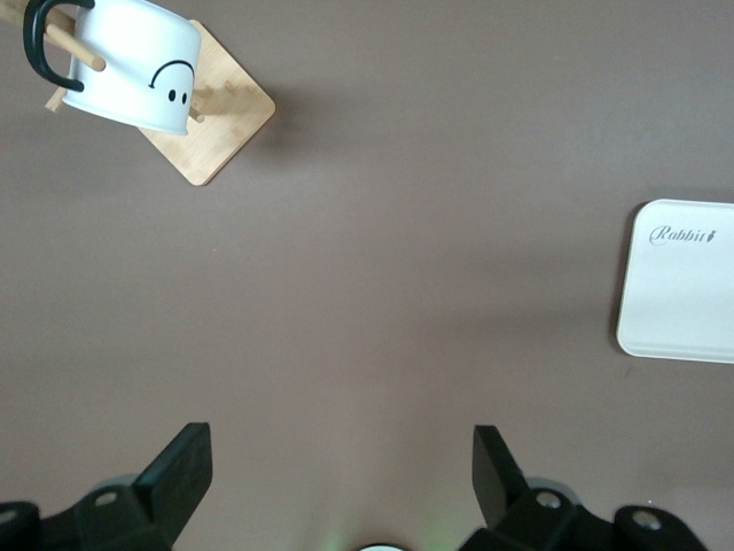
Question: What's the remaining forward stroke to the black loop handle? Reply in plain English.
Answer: Along where the gripper points, the separation between its tips and the black loop handle is 14.7 centimetres.

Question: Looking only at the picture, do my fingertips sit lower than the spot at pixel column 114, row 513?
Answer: No.

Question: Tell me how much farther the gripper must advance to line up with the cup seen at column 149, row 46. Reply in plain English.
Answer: The cup lies ahead of the gripper tips, along the gripper axis, by 16.7 centimetres.

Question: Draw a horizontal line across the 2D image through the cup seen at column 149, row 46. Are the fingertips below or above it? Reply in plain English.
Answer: The fingertips appear below the cup seen at column 149, row 46 in the 2D image.

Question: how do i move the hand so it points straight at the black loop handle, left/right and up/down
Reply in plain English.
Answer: The horizontal and vertical correction to target the black loop handle is 21.2 centimetres to the left and 20.7 centimetres up.

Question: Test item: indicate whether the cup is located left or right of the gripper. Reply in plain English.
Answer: With respect to the fingers, the cup is located on the left.

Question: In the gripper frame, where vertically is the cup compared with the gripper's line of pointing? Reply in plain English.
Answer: On the wrist cam picture, the cup is away from where the fingers aim, vertically, by 21.4 centimetres up.

